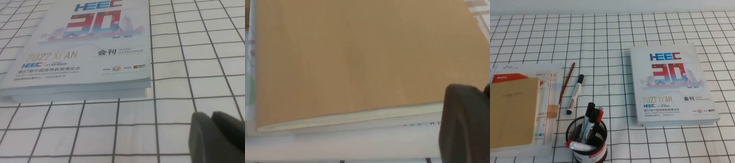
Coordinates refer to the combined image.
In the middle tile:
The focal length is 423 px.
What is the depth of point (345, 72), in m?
0.242
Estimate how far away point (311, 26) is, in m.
0.275
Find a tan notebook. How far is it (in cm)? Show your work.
Position in the image: (367, 14)
Edge pixels: (255, 22), (473, 15)
Size in the image = √((473 − 255)² + (22 − 15)²) = 218 px
Physical size ≈ 14.2 cm
Depth = focal length × physical size / size in the image = 423 × 14.2 / 218 = 27.6 cm
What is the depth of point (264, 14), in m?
0.288
